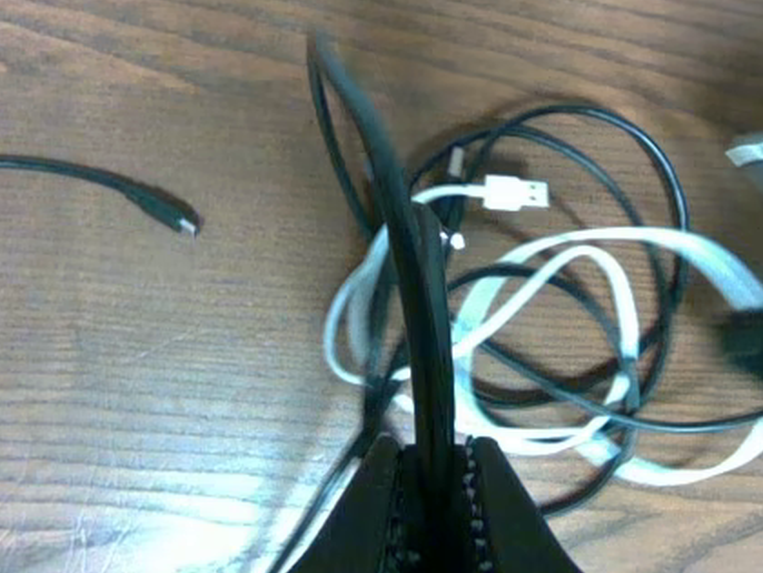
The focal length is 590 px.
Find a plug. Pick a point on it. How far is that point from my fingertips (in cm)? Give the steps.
Where the fingertips would meet: at (431, 472), depth ≈ 9.5 cm
Plug: at (511, 191), depth ≈ 27.0 cm
Forward = object depth - fingertip depth = 27.0 - 9.5 = 17.5 cm
Right of the fingertips ≈ 3.5 cm
Down from the fingertips ≈ -6.6 cm
Total distance = √(forward² + right² + down²) = √(17.5² + 3.5² + (-6.6)²) = 19.0 cm
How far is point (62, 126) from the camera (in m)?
0.24
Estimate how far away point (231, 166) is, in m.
0.25
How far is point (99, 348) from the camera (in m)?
0.23
